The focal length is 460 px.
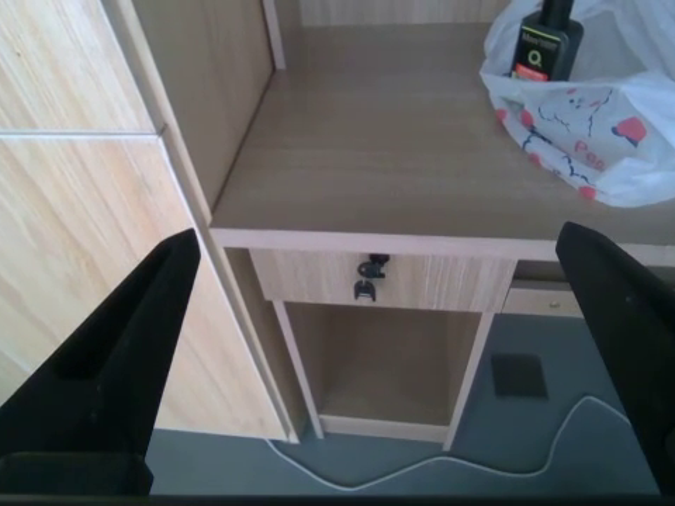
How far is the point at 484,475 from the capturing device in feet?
3.17

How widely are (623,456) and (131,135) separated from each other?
43.27 inches

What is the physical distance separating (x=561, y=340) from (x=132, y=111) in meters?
1.07

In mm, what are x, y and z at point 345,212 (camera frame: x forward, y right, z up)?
(487, 10, 41)

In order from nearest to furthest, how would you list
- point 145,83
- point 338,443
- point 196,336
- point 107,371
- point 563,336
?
1. point 107,371
2. point 145,83
3. point 196,336
4. point 338,443
5. point 563,336

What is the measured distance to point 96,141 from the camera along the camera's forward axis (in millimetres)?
414

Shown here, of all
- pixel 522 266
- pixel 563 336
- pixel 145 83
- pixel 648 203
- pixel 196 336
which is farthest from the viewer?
pixel 563 336

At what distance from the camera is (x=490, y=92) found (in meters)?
0.57

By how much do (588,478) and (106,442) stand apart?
3.685 ft

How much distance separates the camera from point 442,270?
50.9 centimetres

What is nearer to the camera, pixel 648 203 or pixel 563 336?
pixel 648 203

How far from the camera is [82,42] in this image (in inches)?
13.59

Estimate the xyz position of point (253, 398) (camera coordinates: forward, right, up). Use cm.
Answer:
(80.1, -14.4, -25.6)

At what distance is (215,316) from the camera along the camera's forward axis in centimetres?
61.2

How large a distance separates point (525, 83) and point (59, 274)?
23.70 inches

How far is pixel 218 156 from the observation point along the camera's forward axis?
505mm

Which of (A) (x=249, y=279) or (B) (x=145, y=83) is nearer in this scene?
(B) (x=145, y=83)

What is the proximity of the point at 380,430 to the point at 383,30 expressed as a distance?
0.76m

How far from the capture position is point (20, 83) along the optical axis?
1.241 ft

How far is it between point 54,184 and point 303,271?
27.1 centimetres

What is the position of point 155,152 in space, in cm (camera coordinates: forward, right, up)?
(41.5, -16.2, 9.0)

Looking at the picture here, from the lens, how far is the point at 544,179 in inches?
19.67
